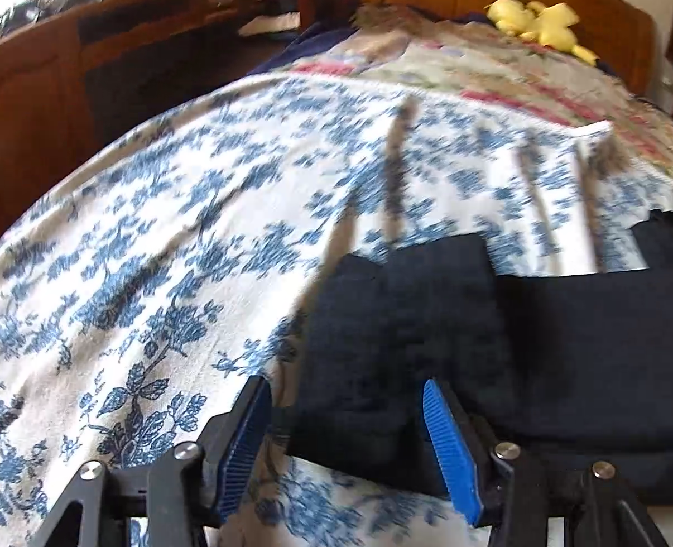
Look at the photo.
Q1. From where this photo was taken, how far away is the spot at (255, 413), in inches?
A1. Roughly 3.7in from the viewpoint.

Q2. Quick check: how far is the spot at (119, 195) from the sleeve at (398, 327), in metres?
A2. Estimated: 0.235m.

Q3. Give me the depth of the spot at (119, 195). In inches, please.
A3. Roughly 8.9in from the viewpoint.

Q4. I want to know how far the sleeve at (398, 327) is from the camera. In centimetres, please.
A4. Its depth is about 13.1cm.

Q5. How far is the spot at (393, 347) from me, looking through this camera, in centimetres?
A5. Estimated at 12.7cm.

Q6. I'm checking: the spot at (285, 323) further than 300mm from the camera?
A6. No

